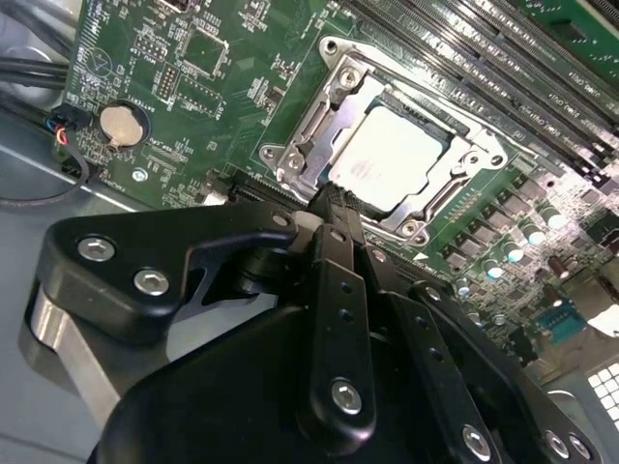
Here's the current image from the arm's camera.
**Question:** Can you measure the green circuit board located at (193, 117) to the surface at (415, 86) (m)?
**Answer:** 0.101 metres.

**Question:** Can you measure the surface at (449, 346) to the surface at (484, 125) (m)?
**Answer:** 0.113 metres.

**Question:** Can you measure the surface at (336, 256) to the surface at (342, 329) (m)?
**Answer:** 0.034 metres.

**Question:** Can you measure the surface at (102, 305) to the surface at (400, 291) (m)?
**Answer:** 0.076 metres.

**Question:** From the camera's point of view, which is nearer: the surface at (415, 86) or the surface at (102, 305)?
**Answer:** The surface at (102, 305).

